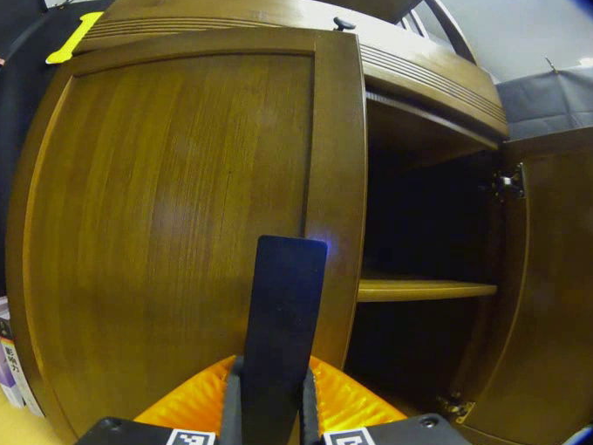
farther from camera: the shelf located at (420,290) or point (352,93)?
the shelf located at (420,290)
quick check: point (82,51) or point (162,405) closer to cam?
point (162,405)
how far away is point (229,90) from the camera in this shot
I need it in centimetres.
around 17.7 cm
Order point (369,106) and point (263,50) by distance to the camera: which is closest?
point (263,50)
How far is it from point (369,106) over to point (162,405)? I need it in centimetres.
around 34.9 cm
